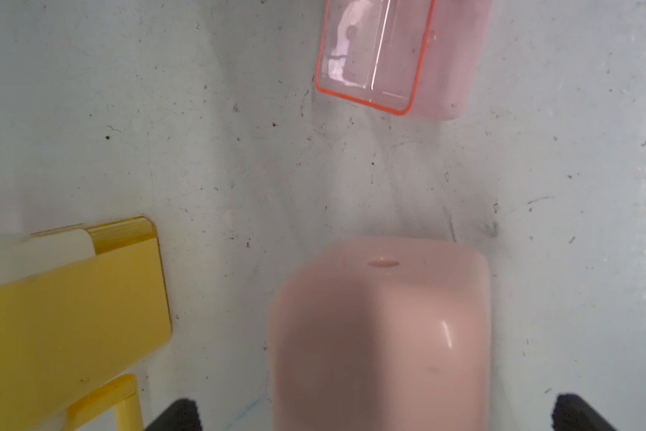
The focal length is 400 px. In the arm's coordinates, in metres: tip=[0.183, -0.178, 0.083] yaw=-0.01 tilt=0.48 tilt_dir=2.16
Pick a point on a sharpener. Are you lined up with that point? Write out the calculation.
Sharpener: pixel (378, 352)
Where the gripper would land: (354, 411)
Gap right in the picture ≈ 0.008 m
Gap up in the picture ≈ 0.017 m
Picture right, in the arm's axes = (cos(yaw), sin(yaw)) = (cos(-0.01), sin(-0.01)) = (1.000, -0.010)
Picture up, in the arm's axes = (-sin(yaw), cos(yaw)) = (0.010, 1.000)
Move = gap right × picture right + gap up × picture up = 0.008 × (1.000, -0.010) + 0.017 × (0.010, 1.000) = (0.008, 0.017) m
Goal = tip + move = (0.183, -0.178) + (0.008, 0.017) = (0.191, -0.161) m
Length of the move = √(0.008² + 0.017²) = 0.019 m
Lined up (within 0.02 m)? 0.019 < 0.02, so yes
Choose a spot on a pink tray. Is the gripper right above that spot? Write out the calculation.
Pink tray: pixel (393, 29)
Where the gripper would land: (354, 411)
Gap right in the picture ≈ -0.004 m
Gap up in the picture ≈ 0.101 m
Picture right, in the arm's axes = (cos(yaw), sin(yaw)) = (cos(-0.01), sin(-0.01)) = (1.000, -0.010)
Picture up, in the arm's axes = (-sin(yaw), cos(yaw)) = (0.010, 1.000)
Move = gap right × picture right + gap up × picture up = -0.004 × (1.000, -0.010) + 0.101 × (0.010, 1.000) = (-0.003, 0.101) m
Goal = tip + move = (0.183, -0.178) + (-0.003, 0.101) = (0.180, -0.077) m
Length of the move = √((-0.003)² + 0.101²) = 0.101 m
Lined up (within 0.02 m)? 0.101 ≥ 0.02, so no
